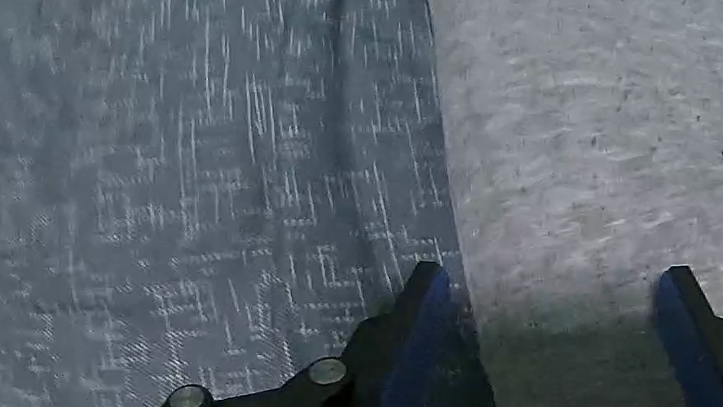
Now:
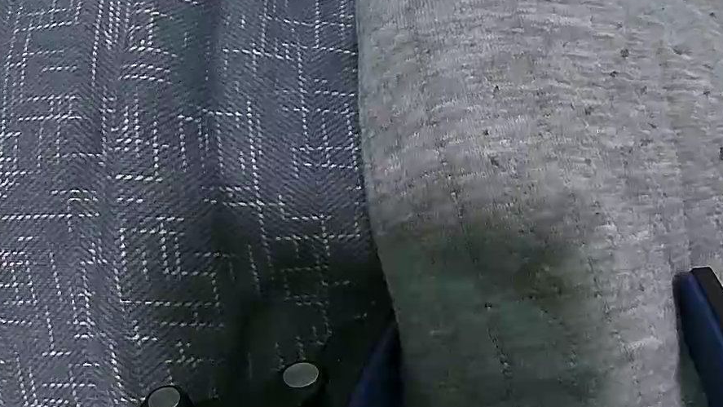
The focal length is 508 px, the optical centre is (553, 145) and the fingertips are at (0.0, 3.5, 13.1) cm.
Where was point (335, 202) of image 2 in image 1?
[444, 228]
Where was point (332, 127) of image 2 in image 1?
[438, 176]
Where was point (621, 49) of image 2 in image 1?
[624, 93]
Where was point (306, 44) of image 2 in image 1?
[411, 118]
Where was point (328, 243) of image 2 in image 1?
[441, 258]
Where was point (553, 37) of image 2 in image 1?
[566, 96]
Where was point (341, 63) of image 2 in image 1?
[438, 129]
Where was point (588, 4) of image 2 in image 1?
[594, 66]
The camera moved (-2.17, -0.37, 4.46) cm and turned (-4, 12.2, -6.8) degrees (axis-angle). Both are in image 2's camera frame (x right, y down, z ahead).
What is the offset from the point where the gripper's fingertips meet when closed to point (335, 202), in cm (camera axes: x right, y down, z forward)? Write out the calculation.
Match in image 1: (444, 228)
Lens distortion: noticeable, but triangulation still works here
With the camera's turn undone = (444, 228) rotated by (4, -12.2, 6.8) degrees = (317, 176)
Disparity in y = 176 - 202 = -26 px
Pixels from centre = 176 - 145 = 31 px
Depth = (focal length * move down - pixels from centre * move ahead) / disparity = (508 * (-0.37) - 31 * 4.46) / (-26) = (-187.96 - 138.26) / (-26) = -326.22 / (-26) = 12.5 cm
Right of the camera ≈ -5.8 cm
Down from the camera ≈ 1.5 cm
Offset = (right, down, depth) - fingertips = (-5.8, 1.5, 12.5) - (0.0, 3.5, 13.1) = (-5.8, -2.0, -0.6) cm
If I closed now, would that point be between the fingertips? no
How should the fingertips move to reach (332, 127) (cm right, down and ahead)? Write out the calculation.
Match in image 1: (438, 176)
Lens distortion: too large to triangulate
Depth ≈ 12.2 cm
Right of the camera ≈ -5.7 cm
Down from the camera ≈ -0.4 cm
Offset = (right, down, depth) - fingertips = (-5.7, -0.4, 12.2) - (0.0, 3.5, 13.1) = (-5.7, -3.9, -0.9) cm
If I closed now, would that point be between the fingertips? no
